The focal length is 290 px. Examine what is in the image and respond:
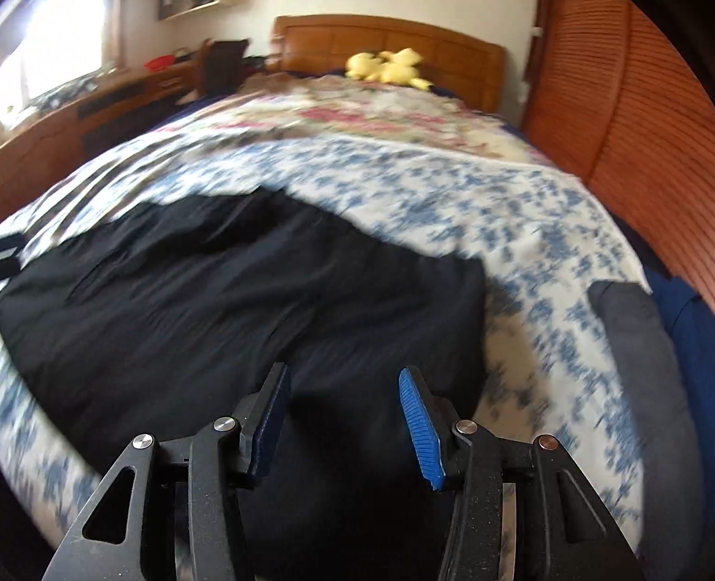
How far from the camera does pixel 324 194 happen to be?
0.40 m

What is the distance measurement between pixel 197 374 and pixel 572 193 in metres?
0.68

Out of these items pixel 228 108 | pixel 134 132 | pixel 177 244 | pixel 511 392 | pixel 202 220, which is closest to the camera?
pixel 511 392

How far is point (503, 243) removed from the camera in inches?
14.01

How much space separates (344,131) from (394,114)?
42.1 centimetres

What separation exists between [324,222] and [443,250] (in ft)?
0.47

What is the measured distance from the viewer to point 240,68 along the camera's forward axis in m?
1.12

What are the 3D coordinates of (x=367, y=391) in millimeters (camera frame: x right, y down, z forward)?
(6, 54, 146)

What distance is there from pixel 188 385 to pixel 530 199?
59.1 cm

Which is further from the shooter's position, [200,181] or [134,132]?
[134,132]

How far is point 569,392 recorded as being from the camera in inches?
7.78

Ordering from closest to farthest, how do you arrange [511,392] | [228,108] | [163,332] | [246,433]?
[246,433] < [163,332] < [511,392] < [228,108]

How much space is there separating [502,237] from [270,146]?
1.589ft

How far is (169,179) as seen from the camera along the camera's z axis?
1.361 feet

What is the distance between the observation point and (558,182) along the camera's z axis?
0.48m

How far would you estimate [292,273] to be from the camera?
22.0 cm

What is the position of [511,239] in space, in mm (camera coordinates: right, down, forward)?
(221, -74, 364)

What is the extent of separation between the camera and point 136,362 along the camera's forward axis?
0.15 meters

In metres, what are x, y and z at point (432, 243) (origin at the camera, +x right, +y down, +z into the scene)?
(0.090, -0.057, 0.333)

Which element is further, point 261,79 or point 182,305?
point 261,79

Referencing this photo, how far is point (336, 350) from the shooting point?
0.17 m

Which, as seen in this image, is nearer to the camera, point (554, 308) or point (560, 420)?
point (560, 420)

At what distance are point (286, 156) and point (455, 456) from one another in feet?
1.81
